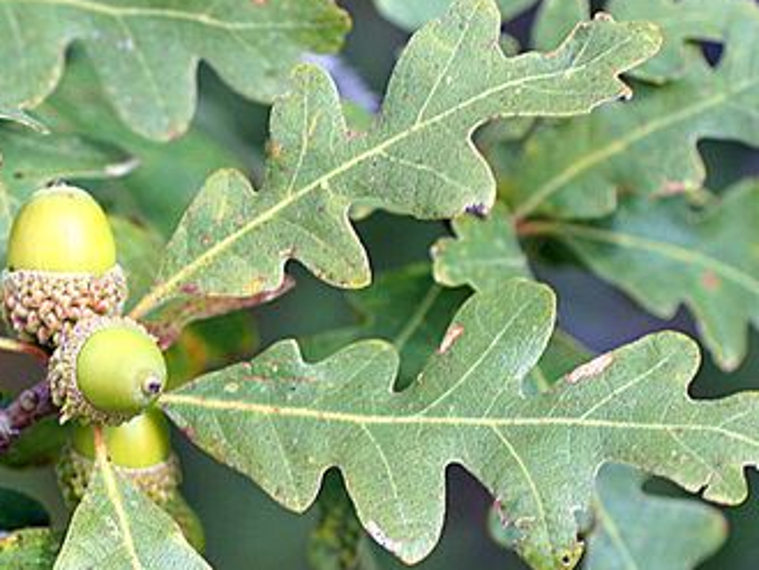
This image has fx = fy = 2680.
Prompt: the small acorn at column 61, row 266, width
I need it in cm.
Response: 1.5 cm.

